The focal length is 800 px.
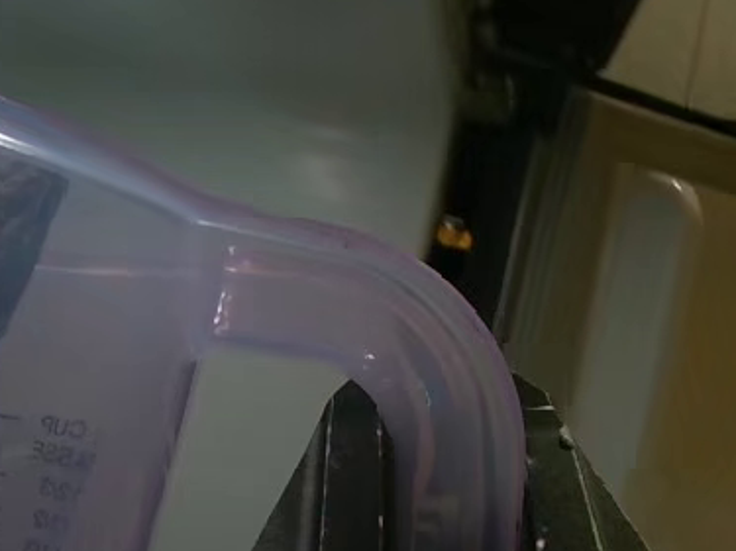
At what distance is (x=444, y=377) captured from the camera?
0.081 meters

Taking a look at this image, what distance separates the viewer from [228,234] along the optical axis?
3.78 inches

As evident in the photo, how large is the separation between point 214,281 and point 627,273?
0.274 metres

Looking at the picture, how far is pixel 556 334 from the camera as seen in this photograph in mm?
332

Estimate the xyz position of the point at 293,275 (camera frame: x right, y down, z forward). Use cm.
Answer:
(-0.8, 0.0, 9.1)

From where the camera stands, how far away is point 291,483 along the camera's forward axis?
0.248ft

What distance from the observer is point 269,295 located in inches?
3.62

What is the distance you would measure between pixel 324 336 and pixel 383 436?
0.048 feet

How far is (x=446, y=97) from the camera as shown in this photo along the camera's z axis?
35.7 centimetres

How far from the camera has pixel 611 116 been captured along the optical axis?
36.3 cm

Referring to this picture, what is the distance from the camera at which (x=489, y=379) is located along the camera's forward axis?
80mm

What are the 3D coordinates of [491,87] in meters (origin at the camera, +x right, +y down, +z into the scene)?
(0.056, -0.084, 0.362)

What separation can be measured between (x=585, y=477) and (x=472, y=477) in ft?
0.036

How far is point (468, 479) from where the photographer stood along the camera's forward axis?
0.250 feet

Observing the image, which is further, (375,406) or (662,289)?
(662,289)

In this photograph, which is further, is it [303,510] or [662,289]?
[662,289]

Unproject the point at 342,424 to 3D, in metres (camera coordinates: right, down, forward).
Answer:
(-0.003, 0.015, 0.080)

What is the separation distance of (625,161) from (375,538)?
0.317 metres

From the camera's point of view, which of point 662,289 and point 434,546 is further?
point 662,289

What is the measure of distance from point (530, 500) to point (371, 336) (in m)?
0.024
